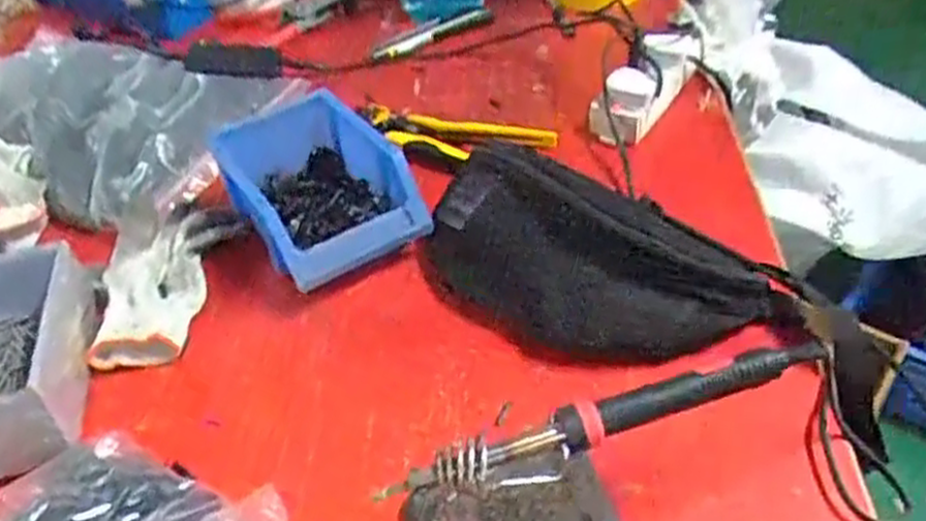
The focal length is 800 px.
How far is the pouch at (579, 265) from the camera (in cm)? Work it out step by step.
Edge pixels: (448, 185), (767, 318)
True size parallel to the image plane ≈ 25.5 cm
Apparent size = √((767 − 448)² + (318 − 185)²) = 346 px
Distance from the camera = focal length × true size ÷ apparent size = 800 × 25.5 ÷ 346 = 59.0 cm
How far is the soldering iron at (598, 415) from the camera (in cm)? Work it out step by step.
Edge pixels: (388, 486), (825, 357)
True size parallel to the image plane ≈ 24.0 cm
Apparent size = √((825 − 388)² + (486 − 357)²) = 456 px
Distance from the camera = focal length × true size ÷ apparent size = 800 × 24.0 ÷ 456 = 42.1 cm
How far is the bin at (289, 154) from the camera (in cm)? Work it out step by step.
Edge pixels: (282, 106), (360, 267)
True size parallel to the image plane ≈ 15.1 cm
Apparent size = √((360 − 282)² + (267 − 106)²) = 179 px
Distance from the camera = focal length × true size ÷ apparent size = 800 × 15.1 ÷ 179 = 67.5 cm
